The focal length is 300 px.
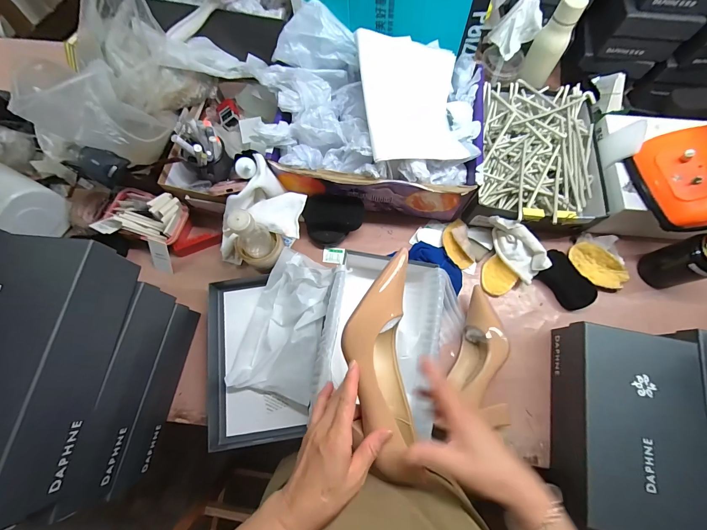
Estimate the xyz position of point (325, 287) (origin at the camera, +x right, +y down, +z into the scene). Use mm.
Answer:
(-53, 43, 571)

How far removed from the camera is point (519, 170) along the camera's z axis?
613mm

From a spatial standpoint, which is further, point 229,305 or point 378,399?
point 229,305

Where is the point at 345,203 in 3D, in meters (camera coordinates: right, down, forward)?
(-0.016, -0.127, 0.630)

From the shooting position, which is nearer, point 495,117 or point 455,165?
point 455,165

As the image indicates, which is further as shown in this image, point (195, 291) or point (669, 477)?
point (195, 291)

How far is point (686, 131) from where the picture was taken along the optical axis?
533 millimetres

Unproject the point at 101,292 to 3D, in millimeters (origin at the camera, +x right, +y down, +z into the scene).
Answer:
(-327, 35, 394)

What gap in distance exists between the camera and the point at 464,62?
0.61 metres

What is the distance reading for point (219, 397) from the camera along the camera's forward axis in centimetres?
57.0

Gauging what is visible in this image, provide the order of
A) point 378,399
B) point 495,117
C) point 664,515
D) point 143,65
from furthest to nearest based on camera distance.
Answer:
point 495,117 → point 143,65 → point 664,515 → point 378,399

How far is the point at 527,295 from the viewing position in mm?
631

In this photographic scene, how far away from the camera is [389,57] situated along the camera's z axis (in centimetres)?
56.1

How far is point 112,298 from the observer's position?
414 mm

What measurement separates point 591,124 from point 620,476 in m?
0.66

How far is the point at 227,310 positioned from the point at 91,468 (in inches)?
11.86

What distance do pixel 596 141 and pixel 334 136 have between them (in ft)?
1.80

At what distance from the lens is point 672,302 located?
2.037 ft

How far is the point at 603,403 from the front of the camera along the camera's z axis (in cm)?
48.1

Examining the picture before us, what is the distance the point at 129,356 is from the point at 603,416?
0.73 m

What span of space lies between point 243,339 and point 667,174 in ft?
2.74

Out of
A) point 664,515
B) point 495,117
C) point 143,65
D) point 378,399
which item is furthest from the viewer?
point 495,117

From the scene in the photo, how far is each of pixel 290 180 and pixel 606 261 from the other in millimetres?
671
